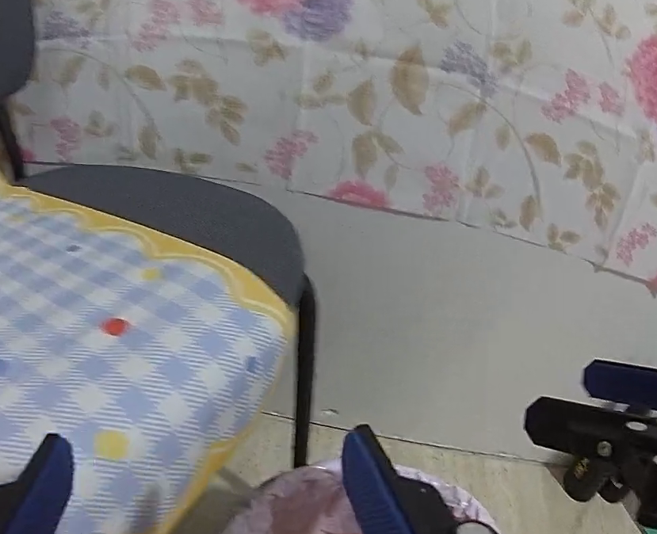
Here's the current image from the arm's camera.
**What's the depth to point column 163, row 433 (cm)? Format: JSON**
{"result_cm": 22.2}

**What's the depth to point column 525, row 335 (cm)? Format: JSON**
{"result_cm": 69.6}

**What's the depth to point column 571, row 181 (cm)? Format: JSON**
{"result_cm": 58.0}

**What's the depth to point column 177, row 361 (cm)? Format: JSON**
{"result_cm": 24.8}

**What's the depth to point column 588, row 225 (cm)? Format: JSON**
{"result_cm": 60.5}

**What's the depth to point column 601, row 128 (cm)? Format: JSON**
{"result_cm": 54.1}

